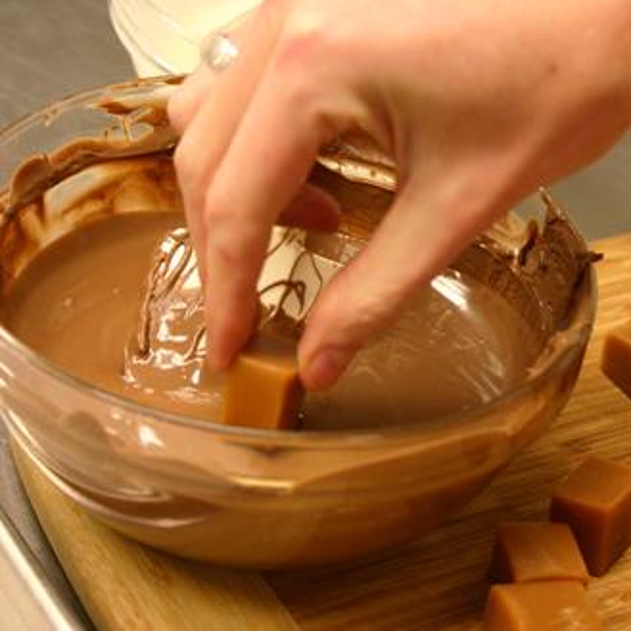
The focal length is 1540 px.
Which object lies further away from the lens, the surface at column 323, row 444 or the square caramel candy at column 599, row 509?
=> the square caramel candy at column 599, row 509
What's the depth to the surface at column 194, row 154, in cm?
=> 30.1 centimetres
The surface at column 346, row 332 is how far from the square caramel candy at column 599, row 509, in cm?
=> 8.6 centimetres
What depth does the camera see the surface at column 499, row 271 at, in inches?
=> 15.5 inches
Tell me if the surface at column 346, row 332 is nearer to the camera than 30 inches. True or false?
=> true
